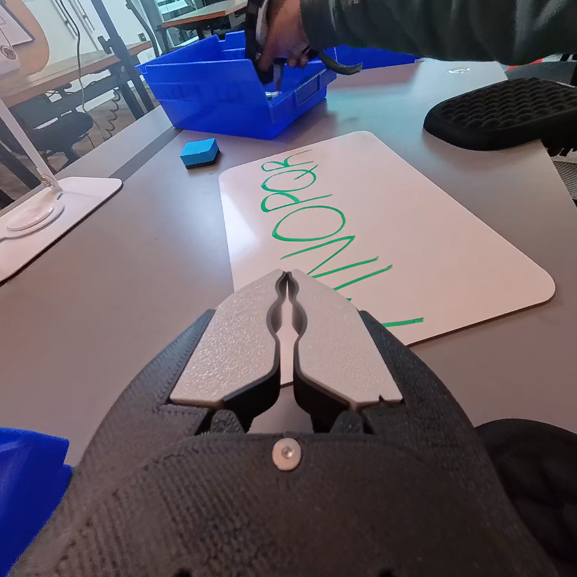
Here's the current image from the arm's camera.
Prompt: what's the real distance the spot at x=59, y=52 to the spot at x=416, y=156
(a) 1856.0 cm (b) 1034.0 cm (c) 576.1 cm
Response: c

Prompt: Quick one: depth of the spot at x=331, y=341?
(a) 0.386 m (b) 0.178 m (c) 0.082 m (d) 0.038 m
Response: c

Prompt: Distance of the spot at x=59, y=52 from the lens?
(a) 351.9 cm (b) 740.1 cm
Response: a

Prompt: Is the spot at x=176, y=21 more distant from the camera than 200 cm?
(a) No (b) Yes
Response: b

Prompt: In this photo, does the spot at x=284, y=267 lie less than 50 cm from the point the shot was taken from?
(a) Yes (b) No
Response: a

